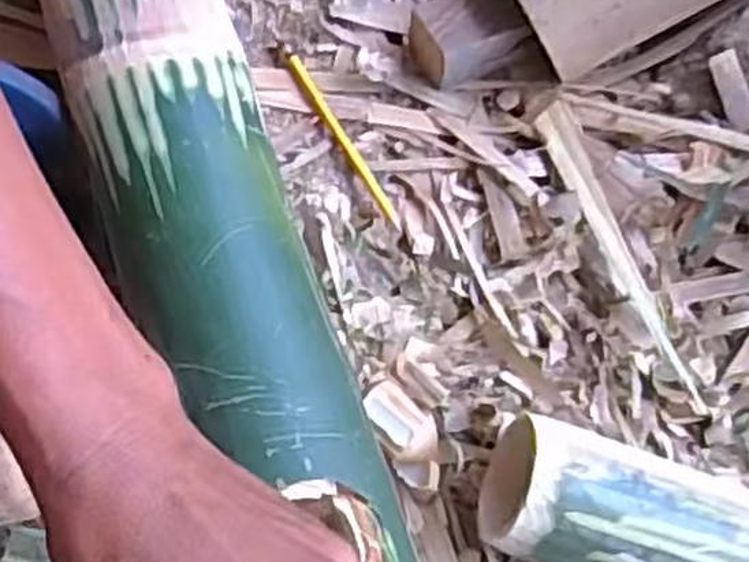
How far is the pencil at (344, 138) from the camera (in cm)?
62.7
